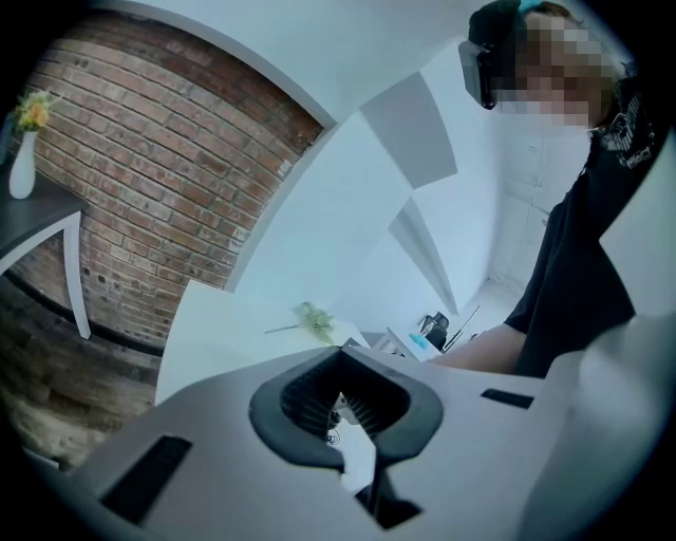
The camera's distance to the point at (266, 283) comes out to 0.52 meters.
In this image, the depth of the point at (346, 128) is roughly 0.38 meters.
In the real scene, the point at (227, 296) and the point at (427, 181) are separated by 0.85 meters, point to point.
Comparing how far the point at (227, 296) and the point at (244, 255) are from the camera, the farther is the point at (244, 255).
A straight line from the point at (266, 283) to the point at (244, 134) would be 0.52 meters long.
